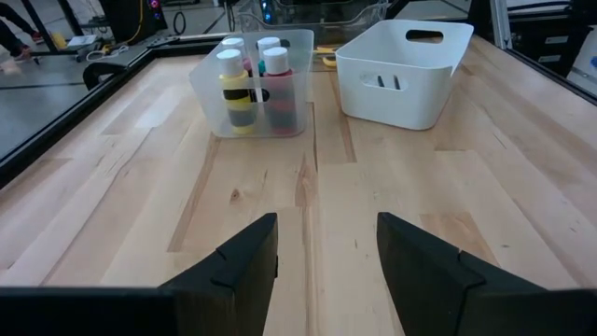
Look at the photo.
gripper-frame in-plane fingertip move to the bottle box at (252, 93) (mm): left: 69 / up: 19
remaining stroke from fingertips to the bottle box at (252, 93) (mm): 271
